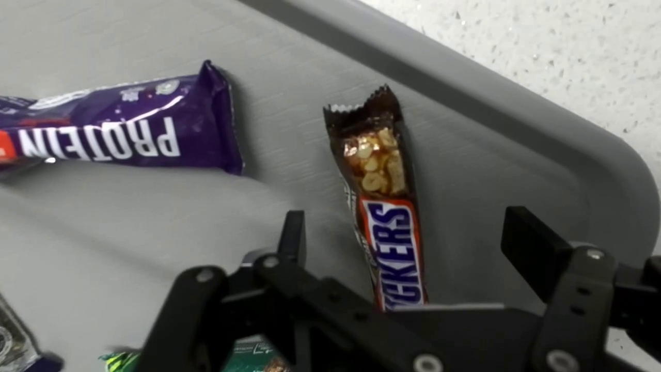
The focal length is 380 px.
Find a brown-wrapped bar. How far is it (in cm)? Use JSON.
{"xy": [363, 127], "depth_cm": 15.1}
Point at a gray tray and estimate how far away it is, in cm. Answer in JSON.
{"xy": [109, 226], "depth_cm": 19.4}
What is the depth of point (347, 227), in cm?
19.0
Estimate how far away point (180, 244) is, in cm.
19.7
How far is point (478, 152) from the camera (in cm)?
17.3
